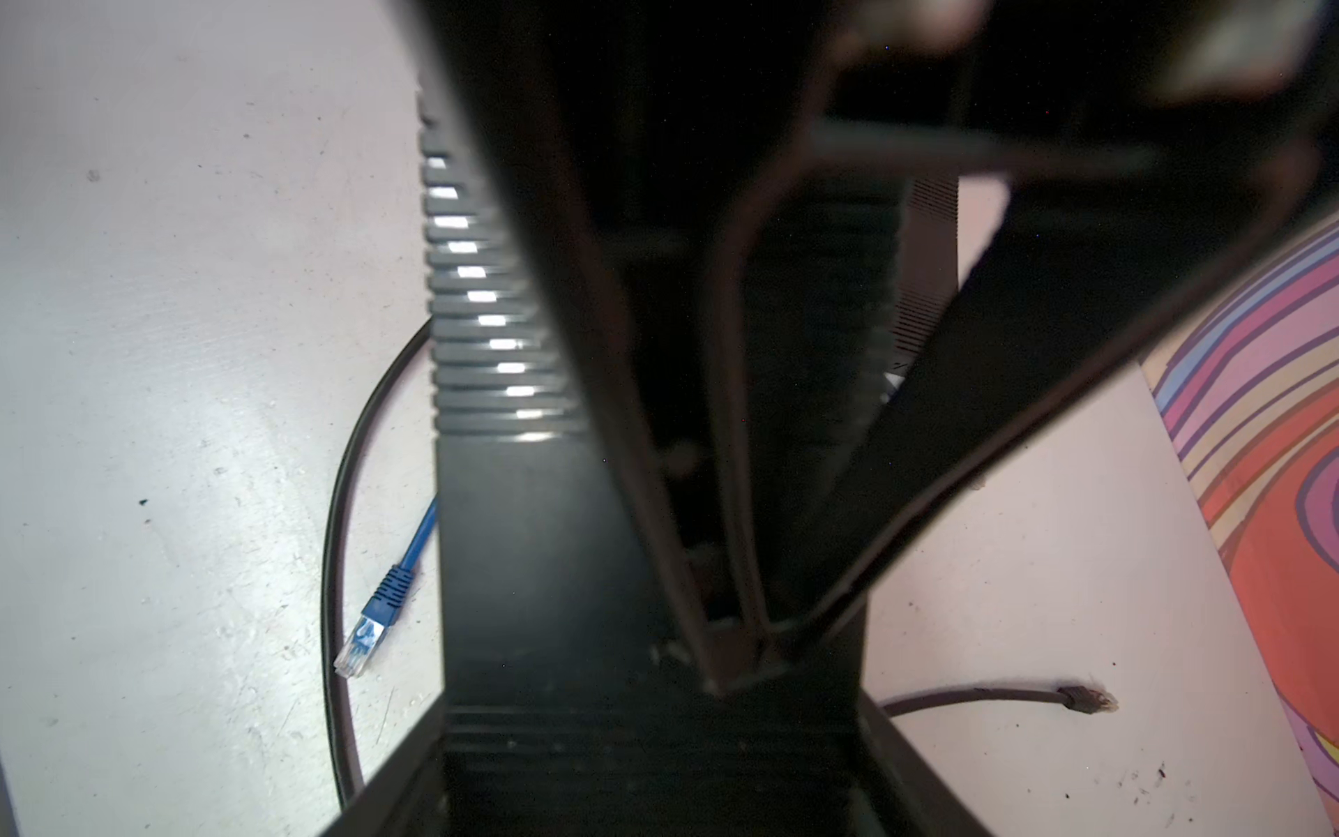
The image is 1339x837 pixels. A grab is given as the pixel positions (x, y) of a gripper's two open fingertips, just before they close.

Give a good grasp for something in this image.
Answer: [[1048, 668], [1054, 725]]

